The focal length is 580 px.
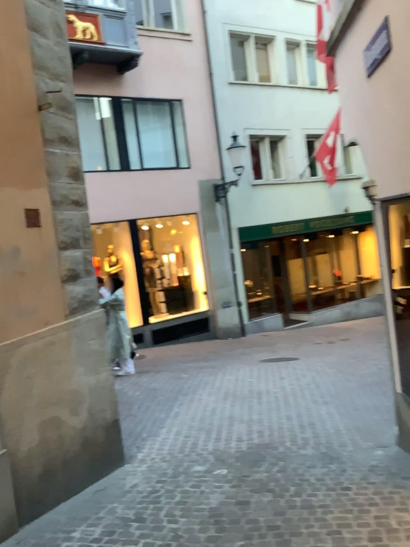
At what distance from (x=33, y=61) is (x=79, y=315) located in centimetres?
201

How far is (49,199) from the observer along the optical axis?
14.6 ft

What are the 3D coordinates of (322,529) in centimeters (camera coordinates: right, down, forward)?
(67, 146, 339)

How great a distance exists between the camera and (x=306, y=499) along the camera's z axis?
3864mm

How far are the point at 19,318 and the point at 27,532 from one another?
4.46 ft

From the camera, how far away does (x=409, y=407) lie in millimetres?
4327

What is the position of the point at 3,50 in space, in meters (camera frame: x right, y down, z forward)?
(-1.41, -1.56, 4.00)

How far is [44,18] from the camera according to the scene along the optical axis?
15.0ft

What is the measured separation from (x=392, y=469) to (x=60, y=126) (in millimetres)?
3648

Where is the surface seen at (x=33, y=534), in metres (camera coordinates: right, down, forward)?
(-1.07, 1.62, 3.62)

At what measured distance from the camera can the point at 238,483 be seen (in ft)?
14.1

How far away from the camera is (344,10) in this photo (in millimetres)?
4927

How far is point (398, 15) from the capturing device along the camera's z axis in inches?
139

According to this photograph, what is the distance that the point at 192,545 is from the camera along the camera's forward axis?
132 inches

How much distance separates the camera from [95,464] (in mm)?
4770
